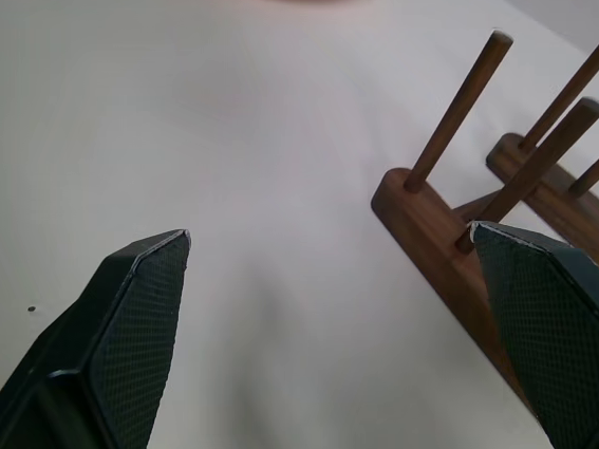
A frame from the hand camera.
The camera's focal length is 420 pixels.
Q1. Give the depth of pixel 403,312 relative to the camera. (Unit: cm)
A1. 18.7 centimeters

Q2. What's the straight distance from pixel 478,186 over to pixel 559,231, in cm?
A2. 5.1 centimeters

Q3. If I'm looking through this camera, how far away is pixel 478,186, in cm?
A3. 25.3 centimeters

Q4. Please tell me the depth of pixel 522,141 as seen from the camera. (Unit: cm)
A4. 25.6 centimeters

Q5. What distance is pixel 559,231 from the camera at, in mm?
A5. 239 millimeters

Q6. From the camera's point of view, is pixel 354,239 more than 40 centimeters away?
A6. No

